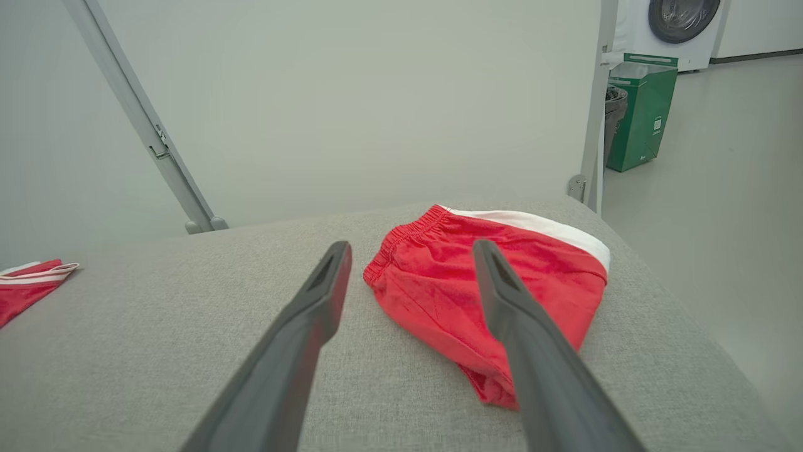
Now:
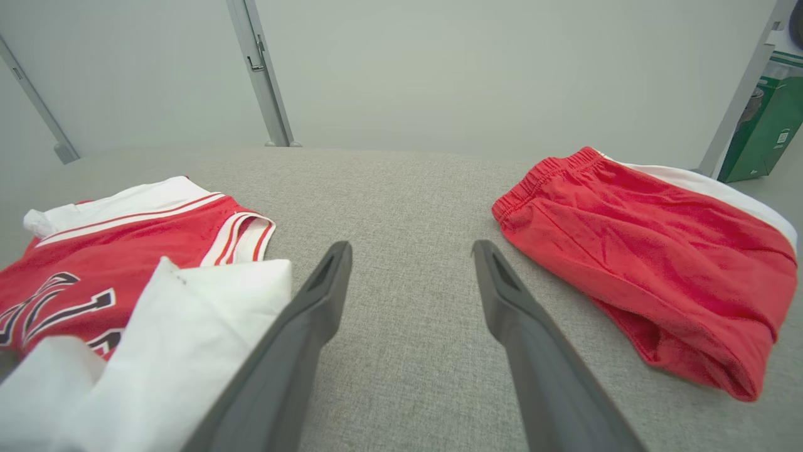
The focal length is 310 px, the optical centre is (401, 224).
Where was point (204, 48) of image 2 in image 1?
[104, 144]
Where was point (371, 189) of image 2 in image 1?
[264, 273]
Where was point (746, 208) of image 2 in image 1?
[560, 237]
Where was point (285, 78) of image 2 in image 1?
[192, 160]
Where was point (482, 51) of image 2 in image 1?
[370, 109]
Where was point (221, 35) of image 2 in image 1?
[119, 130]
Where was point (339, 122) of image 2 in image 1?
[256, 191]
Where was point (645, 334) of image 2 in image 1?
[476, 376]
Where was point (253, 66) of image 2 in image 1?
[157, 154]
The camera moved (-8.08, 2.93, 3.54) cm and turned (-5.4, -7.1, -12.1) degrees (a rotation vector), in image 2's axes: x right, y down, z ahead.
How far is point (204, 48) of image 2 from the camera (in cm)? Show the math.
Match in image 1: (104, 144)
Lens distortion: too large to triangulate
Depth by eye ≈ 71.6 cm
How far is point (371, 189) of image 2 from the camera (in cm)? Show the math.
Match in image 1: (264, 273)
Lens distortion: small
Without the rotation = (264, 273) rotated by (5.4, 7.1, 12.1) degrees = (304, 218)
Shift in x = 304 - 371 = -67 px
Pixels from centre = 304 - 401 = -97 px
Depth = (focal length * move right - pixels from centre * move ahead) / shift = (310 * (-8.08) - (-97) * 3.54) / (-67) = (-2504.8 - (-343.38)) / (-67) = -2161.42 / (-67) = 32.3 cm
